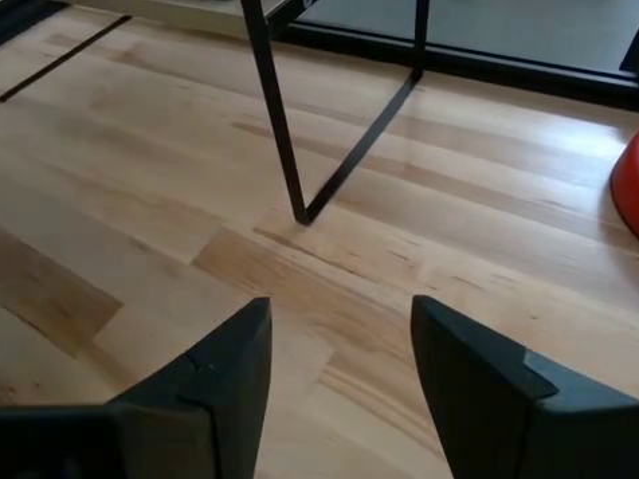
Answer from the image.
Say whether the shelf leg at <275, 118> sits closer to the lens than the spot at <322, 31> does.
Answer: Yes.
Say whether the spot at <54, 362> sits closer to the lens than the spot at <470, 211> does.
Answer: Yes.
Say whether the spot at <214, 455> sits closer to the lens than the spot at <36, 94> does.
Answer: Yes.
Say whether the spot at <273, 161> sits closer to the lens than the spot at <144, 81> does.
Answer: Yes.
